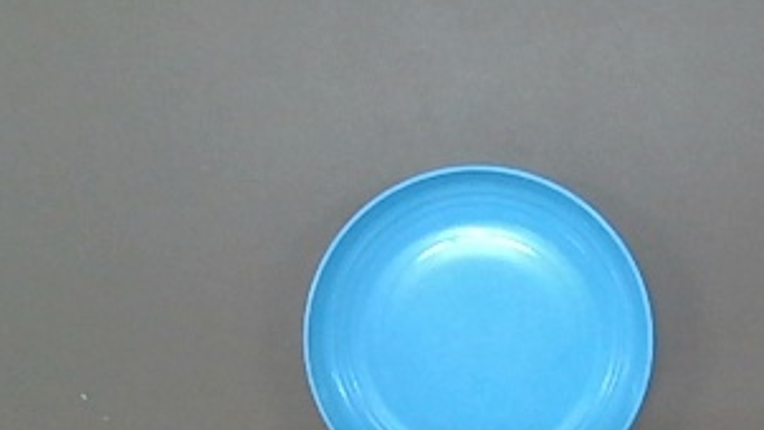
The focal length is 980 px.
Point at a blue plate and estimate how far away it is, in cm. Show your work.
Position in the image: (481, 317)
Opposite edges: (307, 340), (651, 340)
Apparent size = 651 - 307 = 344 px
Real size ~ 19.6 cm
Depth = focal length * real size / apparent size = 980 * 19.6 / 344 = 55.8 cm
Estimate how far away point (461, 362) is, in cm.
57.6
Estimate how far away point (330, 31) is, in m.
0.560
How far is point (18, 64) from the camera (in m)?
0.563
